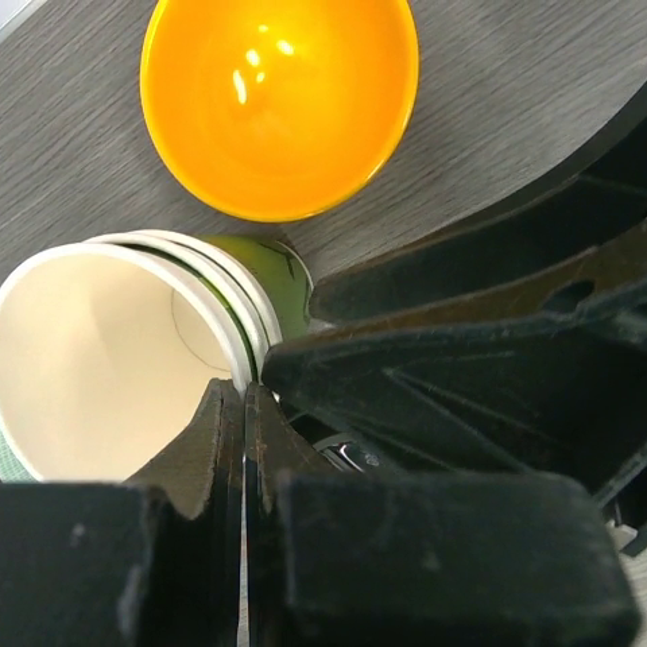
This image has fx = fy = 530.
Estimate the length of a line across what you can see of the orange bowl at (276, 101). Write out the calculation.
True size ≈ 10.9 cm
Edge pixels: (143, 110), (410, 110)
Apparent size = 410 - 143 = 267 px
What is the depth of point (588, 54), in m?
0.230
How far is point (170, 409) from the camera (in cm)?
21.1
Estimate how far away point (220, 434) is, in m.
0.102
